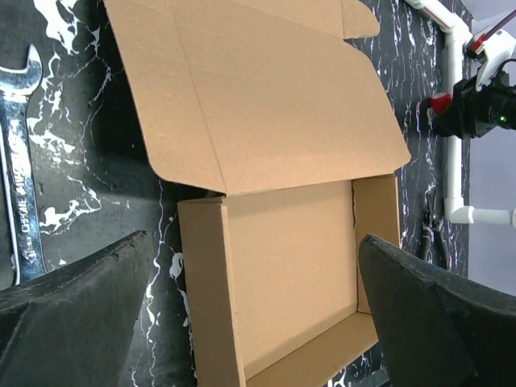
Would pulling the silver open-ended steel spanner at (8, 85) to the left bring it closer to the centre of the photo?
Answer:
No.
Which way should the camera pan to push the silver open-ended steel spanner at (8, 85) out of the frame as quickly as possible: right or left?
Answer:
Right.
